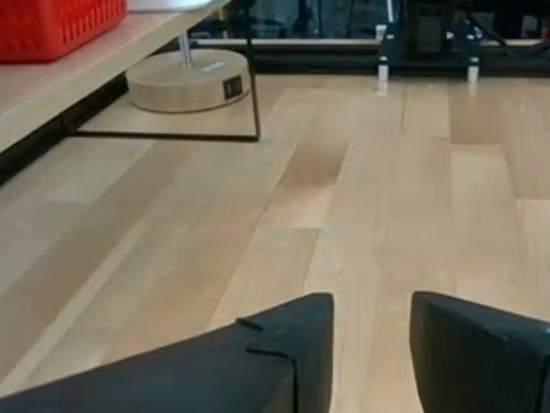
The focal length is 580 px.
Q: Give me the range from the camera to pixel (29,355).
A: About 35.5 cm.
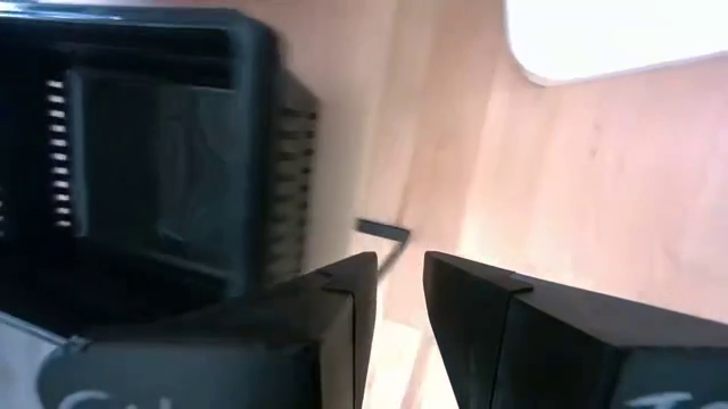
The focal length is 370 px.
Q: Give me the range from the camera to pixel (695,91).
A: About 24.3 cm.
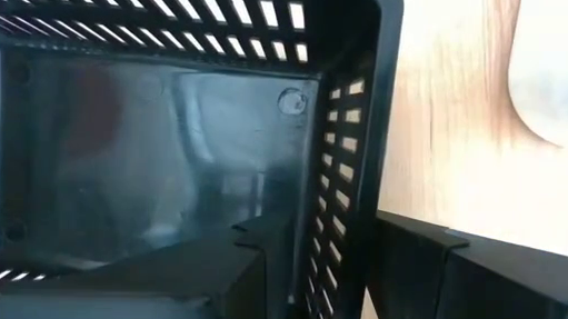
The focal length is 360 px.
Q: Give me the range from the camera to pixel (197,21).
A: About 12.2 cm.
